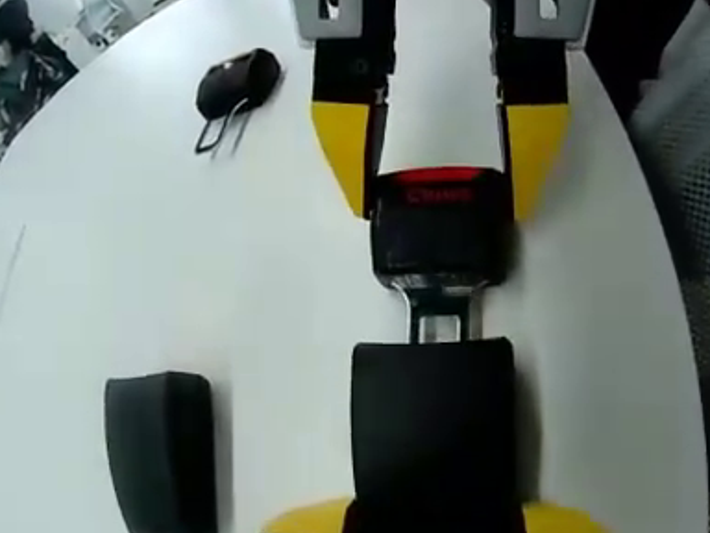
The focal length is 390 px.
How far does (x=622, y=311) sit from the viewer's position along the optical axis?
0.124 metres

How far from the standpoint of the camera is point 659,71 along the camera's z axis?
141 mm

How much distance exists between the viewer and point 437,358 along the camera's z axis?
0.108 metres

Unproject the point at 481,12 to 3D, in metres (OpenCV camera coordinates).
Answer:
(0.077, -0.182, 0.223)

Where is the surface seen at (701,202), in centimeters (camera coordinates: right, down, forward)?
(15.3, -3.5, 12.4)

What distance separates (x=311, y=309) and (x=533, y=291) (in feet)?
0.297

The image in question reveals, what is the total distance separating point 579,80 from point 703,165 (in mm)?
85

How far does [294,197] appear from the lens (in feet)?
0.634

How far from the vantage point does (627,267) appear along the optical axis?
12.9cm

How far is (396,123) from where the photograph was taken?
194 millimetres

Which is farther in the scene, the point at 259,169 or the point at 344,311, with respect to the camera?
the point at 259,169

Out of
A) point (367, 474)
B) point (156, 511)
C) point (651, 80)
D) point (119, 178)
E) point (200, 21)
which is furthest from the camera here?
point (200, 21)

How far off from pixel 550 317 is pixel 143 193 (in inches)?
10.22

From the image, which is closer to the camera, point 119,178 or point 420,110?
point 420,110

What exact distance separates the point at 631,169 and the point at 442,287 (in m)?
0.109

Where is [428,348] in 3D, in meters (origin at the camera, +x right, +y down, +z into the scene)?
(0.021, 0.024, 0.110)

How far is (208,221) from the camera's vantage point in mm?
208

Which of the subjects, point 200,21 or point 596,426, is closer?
point 596,426

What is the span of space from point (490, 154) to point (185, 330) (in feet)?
0.556

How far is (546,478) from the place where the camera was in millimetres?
109

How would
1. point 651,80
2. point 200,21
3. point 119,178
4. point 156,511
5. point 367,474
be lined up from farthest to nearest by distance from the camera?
point 200,21, point 119,178, point 651,80, point 156,511, point 367,474

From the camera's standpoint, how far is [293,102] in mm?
228

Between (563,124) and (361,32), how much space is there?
74mm
